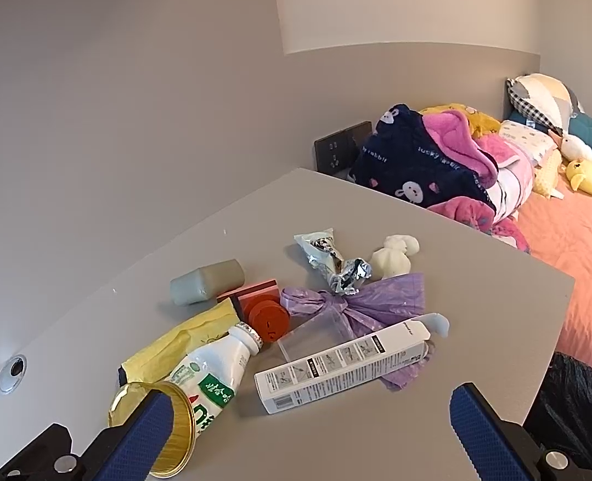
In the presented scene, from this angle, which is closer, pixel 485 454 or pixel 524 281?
pixel 485 454

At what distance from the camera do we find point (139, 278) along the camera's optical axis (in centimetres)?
42.2

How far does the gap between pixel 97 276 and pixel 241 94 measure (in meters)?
0.340

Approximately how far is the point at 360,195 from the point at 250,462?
402 millimetres

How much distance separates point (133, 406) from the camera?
206mm

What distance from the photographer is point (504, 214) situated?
2.298 ft

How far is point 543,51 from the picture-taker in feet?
5.800

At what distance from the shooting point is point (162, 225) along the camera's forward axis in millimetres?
470

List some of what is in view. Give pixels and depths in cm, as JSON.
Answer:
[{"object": "white carton", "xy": [343, 367], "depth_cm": 24.5}, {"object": "lid", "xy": [181, 439], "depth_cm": 20.4}]

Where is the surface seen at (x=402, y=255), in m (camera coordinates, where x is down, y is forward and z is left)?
(0.015, 0.346, -0.113)

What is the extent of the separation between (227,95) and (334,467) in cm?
48.6

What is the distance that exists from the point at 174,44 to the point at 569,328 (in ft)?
3.097

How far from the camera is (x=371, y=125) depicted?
0.708 m

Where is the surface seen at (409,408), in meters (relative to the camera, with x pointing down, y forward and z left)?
(0.132, 0.233, -0.091)

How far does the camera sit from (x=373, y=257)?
354mm

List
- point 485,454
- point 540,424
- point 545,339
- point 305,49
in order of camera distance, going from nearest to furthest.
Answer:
point 485,454 → point 545,339 → point 540,424 → point 305,49

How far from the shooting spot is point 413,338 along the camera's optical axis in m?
0.255

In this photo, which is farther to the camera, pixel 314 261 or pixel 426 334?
pixel 314 261
